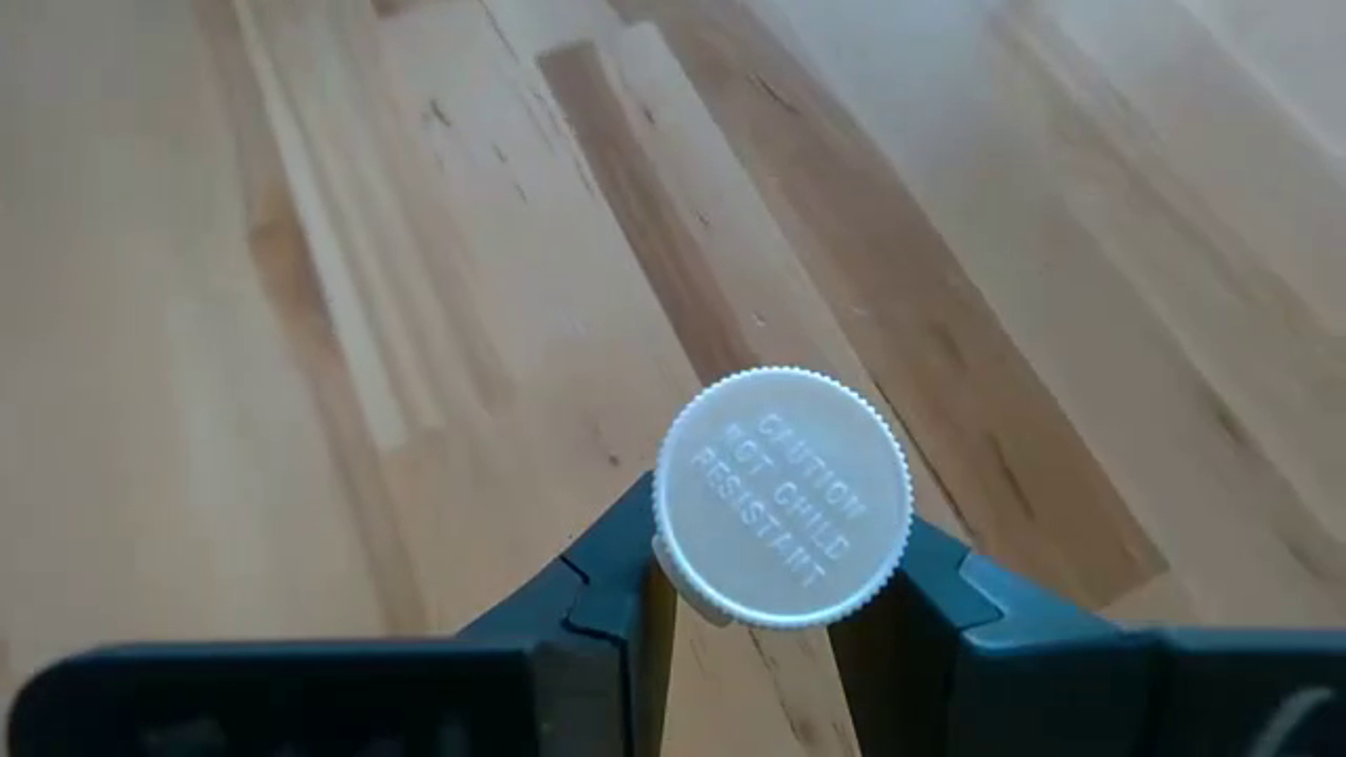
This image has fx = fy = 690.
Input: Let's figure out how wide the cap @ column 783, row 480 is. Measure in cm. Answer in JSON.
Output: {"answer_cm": 2.6}
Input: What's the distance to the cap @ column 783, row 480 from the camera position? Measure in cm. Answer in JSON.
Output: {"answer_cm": 6.9}
